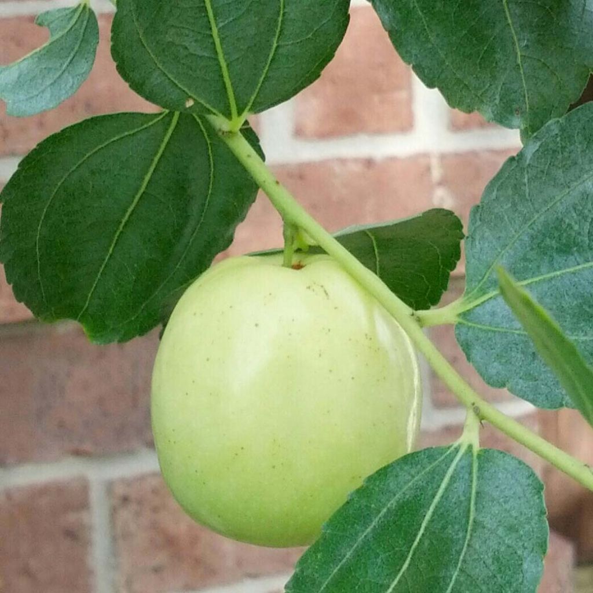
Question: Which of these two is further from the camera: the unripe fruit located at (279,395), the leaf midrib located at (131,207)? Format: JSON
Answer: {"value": "leaf midrib"}

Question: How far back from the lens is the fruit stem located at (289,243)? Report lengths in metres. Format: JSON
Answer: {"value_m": 0.168}

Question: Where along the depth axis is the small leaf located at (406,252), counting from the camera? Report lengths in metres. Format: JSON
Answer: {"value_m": 0.189}

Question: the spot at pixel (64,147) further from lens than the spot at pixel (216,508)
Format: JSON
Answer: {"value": true}

